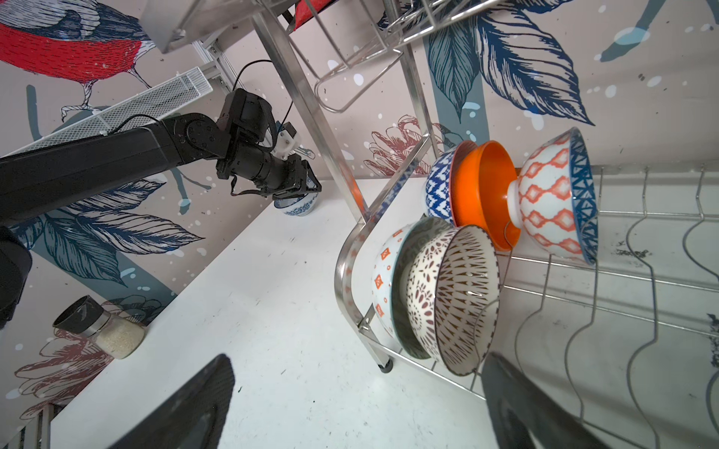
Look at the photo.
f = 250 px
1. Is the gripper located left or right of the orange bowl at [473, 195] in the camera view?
left
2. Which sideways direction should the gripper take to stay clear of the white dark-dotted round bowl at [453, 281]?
left
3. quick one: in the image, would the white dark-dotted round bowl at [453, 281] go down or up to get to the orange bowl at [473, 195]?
up
